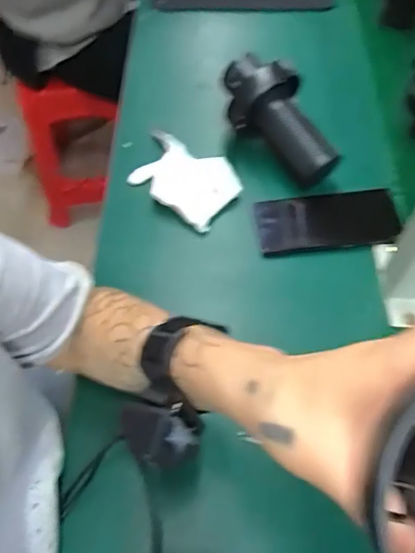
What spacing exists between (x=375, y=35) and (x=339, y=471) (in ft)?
2.407

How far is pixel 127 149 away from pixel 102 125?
3.556 ft

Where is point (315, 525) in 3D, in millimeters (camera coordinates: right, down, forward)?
(102, 235, 448)

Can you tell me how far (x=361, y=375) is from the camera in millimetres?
196

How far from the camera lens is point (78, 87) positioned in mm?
1074

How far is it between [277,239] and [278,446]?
331mm

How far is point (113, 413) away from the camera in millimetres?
428

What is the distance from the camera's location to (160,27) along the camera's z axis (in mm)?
754

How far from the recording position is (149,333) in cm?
32.1

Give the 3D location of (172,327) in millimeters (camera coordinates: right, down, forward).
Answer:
(-23, 33, 310)

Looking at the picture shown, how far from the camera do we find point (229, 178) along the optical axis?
552mm

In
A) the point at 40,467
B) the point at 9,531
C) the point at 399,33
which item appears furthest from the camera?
the point at 399,33

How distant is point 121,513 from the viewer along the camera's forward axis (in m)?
0.400

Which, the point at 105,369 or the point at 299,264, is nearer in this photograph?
the point at 105,369

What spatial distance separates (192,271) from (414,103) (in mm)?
340

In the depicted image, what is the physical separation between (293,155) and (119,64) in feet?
2.005

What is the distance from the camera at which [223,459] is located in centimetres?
49.3

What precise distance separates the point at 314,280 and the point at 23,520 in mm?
343

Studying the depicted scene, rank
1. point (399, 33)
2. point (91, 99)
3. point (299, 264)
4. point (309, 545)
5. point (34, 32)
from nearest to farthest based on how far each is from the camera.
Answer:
point (309, 545) → point (299, 264) → point (399, 33) → point (34, 32) → point (91, 99)

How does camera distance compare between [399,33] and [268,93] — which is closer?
[268,93]

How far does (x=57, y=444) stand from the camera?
393 mm

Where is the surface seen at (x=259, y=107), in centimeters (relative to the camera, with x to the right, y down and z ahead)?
(6.1, -19.8, 54.9)

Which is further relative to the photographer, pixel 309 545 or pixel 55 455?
pixel 309 545
